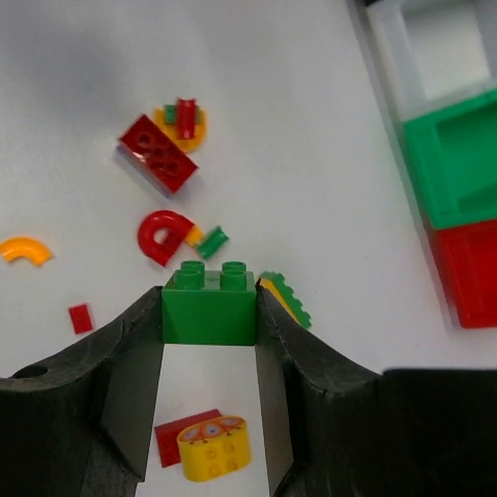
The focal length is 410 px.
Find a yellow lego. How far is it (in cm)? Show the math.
Pixel: (213, 445)
Edges: (181, 458), (247, 438)
Size in pixels = sqrt((247 - 181)**2 + (458 - 438)**2) = 69 px
Physical size ~ 5.9 cm
Distance = focal length * physical size / size in pixels = 410 * 5.9 / 69 = 35.1 cm
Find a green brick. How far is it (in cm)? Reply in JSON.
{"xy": [209, 310], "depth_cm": 13.6}
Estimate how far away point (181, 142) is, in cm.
37.4
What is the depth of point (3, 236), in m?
0.340
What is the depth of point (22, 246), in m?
0.339
